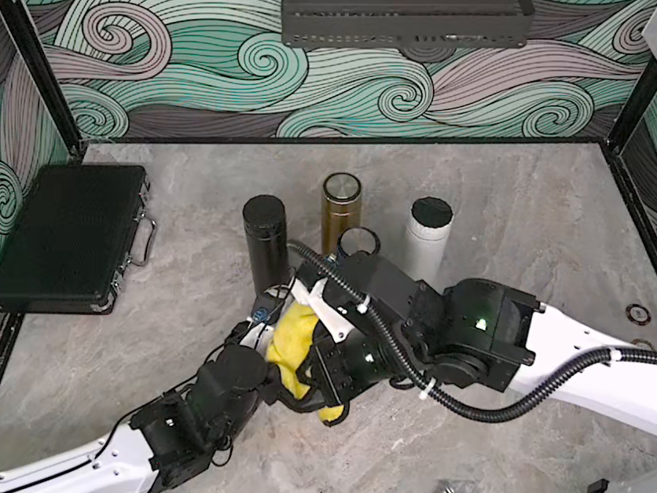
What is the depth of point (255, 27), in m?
1.079
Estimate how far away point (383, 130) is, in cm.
126.5
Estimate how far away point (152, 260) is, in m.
1.045
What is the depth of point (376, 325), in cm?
47.4
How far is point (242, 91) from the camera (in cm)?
118.8
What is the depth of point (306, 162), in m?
1.207
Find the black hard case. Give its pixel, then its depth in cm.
(77, 226), 102.3 cm
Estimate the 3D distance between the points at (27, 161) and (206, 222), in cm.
36.2
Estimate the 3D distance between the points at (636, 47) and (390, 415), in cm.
83.3
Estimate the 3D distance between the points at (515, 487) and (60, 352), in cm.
72.5
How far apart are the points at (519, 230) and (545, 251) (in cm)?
5.9
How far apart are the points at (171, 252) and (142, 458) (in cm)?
52.2
